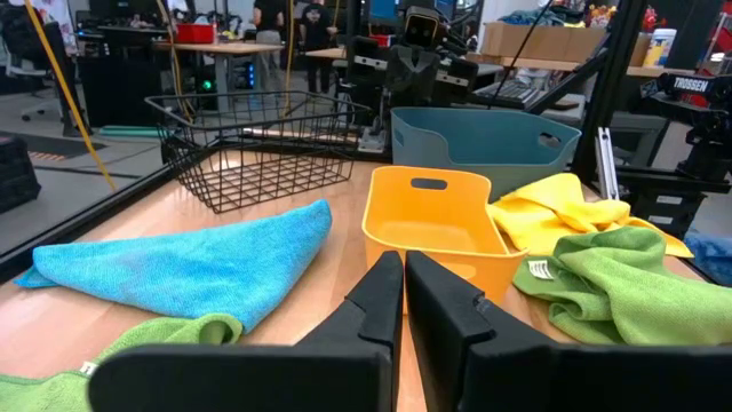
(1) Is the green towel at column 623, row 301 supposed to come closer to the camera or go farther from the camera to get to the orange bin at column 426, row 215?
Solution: farther
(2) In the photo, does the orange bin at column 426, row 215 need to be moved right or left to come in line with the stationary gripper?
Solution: left
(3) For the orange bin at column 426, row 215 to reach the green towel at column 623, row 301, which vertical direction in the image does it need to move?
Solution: down
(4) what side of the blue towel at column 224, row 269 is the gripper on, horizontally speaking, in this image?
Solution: right
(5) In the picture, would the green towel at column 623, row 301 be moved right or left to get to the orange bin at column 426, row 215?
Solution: left
